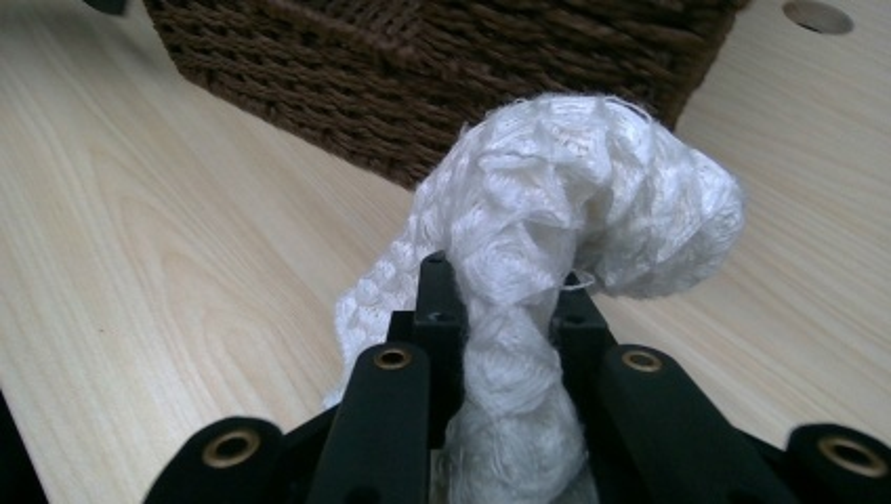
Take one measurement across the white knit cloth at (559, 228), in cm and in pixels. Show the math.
Actual span ≈ 7.1 cm
Opposite edges: (448, 435), (626, 106)
Span in the image = √((626 - 448)² + (435 - 106)²) = 374 px
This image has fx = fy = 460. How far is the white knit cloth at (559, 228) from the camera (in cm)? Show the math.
Depth = focal length × actual span / span in the image = 460 × 7.1 / 374 = 8.7 cm
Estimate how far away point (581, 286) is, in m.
0.092
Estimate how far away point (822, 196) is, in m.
0.234
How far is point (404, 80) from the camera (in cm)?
17.6
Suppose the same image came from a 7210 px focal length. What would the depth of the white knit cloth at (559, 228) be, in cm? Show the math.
Depth = focal length × actual span / span in the image = 7210 × 7.1 / 374 = 136.9 cm
